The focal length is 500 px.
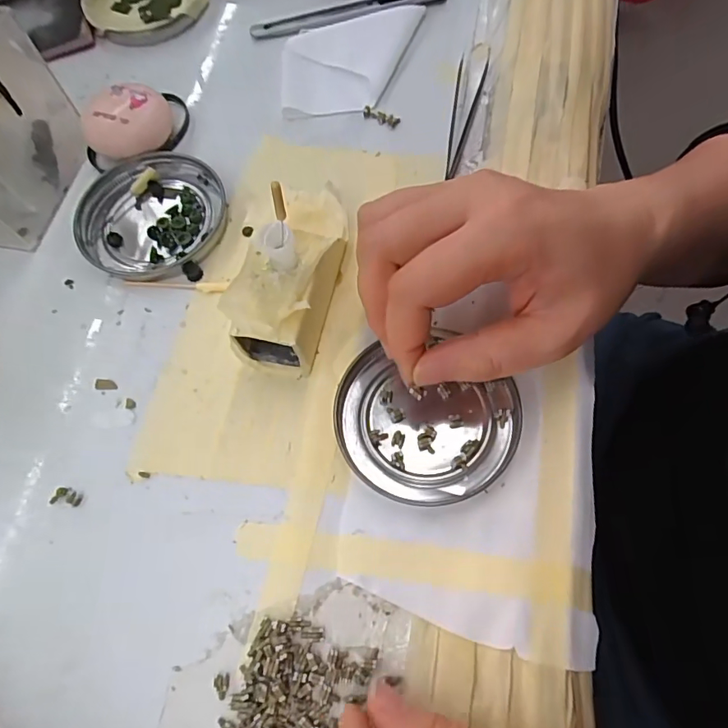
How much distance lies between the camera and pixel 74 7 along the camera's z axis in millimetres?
349

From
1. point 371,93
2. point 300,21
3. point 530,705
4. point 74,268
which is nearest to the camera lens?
point 530,705

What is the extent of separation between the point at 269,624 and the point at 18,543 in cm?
11.8

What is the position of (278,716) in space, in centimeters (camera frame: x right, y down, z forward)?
(-3.1, 12.9, 17.5)

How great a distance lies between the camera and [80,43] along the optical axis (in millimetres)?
340

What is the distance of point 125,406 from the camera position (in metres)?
0.239

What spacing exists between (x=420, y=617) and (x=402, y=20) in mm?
340

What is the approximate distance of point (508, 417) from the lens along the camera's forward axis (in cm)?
21.3

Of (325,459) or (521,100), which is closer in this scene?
(325,459)

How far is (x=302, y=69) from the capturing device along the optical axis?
315mm

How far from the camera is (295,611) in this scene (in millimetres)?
194

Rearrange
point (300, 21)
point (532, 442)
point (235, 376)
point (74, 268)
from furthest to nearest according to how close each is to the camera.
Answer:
point (300, 21), point (74, 268), point (235, 376), point (532, 442)

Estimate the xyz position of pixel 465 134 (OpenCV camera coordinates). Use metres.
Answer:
(0.057, -0.128, 0.284)

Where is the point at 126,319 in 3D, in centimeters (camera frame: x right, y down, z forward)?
(-12.0, -2.2, 25.9)

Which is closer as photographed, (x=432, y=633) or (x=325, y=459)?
(x=432, y=633)

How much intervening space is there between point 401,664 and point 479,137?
10.51 inches

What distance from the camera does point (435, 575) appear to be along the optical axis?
0.630 ft

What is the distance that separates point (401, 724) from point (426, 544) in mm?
64

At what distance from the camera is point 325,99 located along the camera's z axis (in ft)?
0.996

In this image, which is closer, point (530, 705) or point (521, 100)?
point (530, 705)

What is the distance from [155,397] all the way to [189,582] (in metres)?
0.087

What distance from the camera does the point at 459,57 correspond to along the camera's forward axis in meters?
0.312

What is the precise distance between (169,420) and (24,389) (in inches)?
3.03
